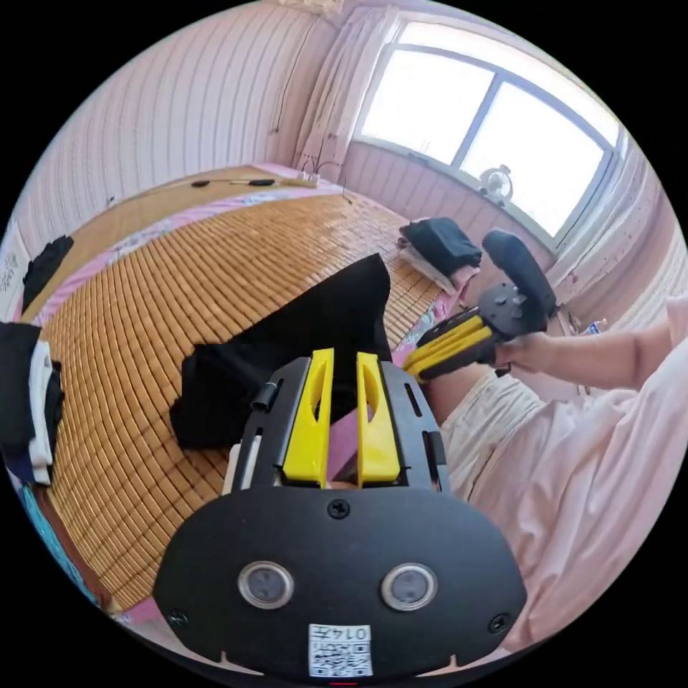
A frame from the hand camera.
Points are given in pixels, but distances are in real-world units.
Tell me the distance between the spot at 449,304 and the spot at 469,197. 114.3cm.
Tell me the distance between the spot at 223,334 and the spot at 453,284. 70.2cm.
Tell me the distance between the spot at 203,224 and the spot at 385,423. 83.0cm.
